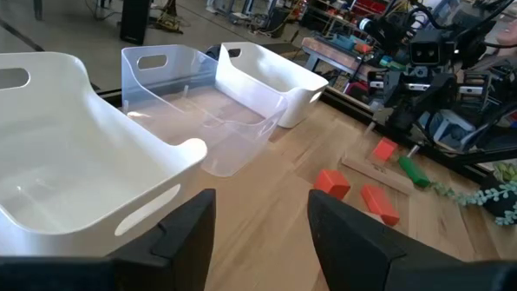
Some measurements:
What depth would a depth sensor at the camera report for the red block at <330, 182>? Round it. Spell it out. Fourteen inches.
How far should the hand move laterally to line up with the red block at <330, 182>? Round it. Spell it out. Four inches right.
